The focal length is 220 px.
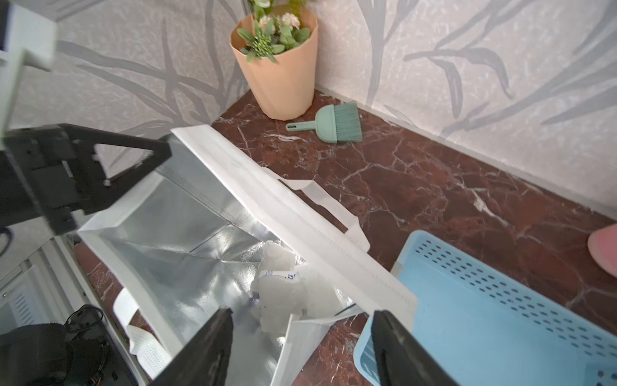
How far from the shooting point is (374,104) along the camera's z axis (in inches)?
23.80

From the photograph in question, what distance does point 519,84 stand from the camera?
38.7 cm

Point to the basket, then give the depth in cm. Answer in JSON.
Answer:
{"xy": [500, 300], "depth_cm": 34.4}

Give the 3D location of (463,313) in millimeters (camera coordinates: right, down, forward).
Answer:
(268, 183, 358)

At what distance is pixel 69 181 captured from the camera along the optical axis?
155 millimetres

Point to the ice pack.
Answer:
[290,290]

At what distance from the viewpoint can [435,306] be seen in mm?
366

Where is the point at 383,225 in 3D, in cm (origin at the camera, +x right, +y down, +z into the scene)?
(16.8, 6.0, 44.2)

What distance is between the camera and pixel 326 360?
1.157 ft

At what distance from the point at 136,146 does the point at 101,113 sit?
421 millimetres

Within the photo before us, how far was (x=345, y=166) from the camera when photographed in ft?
1.689

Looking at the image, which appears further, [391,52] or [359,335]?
[391,52]

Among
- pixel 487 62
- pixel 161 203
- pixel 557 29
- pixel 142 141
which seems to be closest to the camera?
pixel 142 141

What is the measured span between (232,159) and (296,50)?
35.1cm

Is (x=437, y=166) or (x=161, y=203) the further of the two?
(x=437, y=166)

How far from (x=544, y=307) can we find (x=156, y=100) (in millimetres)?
843

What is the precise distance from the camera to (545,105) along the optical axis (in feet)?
1.260

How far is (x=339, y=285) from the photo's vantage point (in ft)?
0.428

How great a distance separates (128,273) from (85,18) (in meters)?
0.492
